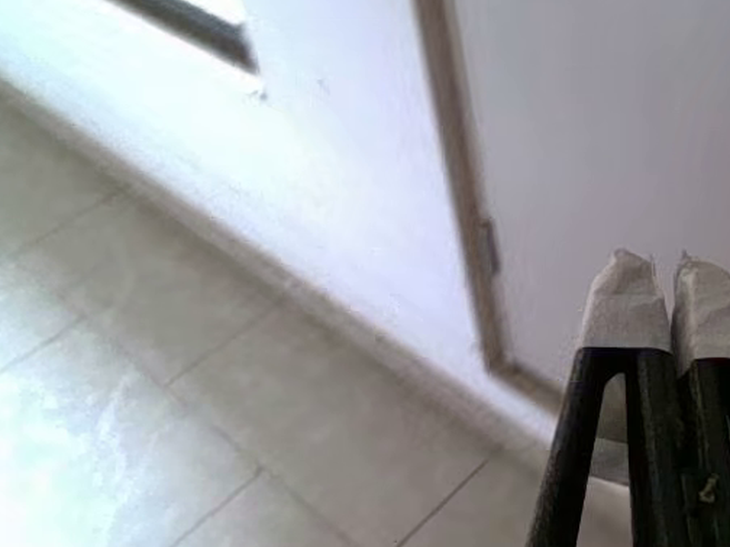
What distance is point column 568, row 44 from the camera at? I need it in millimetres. Approximately 985 millimetres.
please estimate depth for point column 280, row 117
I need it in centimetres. Approximately 157.8 centimetres.
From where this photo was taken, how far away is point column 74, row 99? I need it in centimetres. About 232.6 centimetres.
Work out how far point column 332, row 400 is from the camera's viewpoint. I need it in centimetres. Depth: 178.9 centimetres.
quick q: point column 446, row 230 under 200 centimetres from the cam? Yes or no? Yes.
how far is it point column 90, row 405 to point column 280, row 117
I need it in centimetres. Around 72.6 centimetres, point to point.
